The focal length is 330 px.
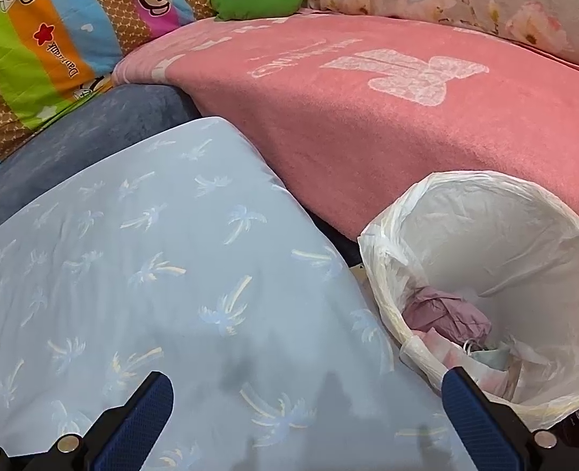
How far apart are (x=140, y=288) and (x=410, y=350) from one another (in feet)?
0.75

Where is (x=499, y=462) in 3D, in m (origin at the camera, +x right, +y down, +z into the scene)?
(0.053, 0.056, 0.056)

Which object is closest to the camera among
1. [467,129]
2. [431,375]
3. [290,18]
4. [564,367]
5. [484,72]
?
[431,375]

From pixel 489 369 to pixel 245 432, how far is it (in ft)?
0.85

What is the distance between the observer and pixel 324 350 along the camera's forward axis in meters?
0.21

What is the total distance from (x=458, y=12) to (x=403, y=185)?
0.76 metres

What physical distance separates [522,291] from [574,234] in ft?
0.38

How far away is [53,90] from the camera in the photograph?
740 millimetres

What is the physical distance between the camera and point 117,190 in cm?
39.6

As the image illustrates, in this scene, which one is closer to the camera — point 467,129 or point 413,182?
point 467,129

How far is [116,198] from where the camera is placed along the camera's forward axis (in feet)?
1.26

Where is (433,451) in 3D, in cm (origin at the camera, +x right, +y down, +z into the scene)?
(8.5, 12.5, 15.0)

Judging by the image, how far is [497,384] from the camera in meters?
0.27

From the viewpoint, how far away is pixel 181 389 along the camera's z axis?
0.661ft

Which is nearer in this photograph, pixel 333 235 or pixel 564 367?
pixel 564 367

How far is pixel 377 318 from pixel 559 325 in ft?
0.80

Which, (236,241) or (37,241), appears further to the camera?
(37,241)

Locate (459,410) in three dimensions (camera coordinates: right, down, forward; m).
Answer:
(0.054, 0.055, 0.084)

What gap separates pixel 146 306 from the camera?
10.12 inches

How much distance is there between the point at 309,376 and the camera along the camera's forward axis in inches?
7.80

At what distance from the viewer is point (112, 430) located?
0.07 meters

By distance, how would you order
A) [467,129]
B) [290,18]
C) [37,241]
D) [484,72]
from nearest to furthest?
[467,129], [37,241], [484,72], [290,18]

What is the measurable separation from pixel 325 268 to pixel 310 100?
28.4 centimetres
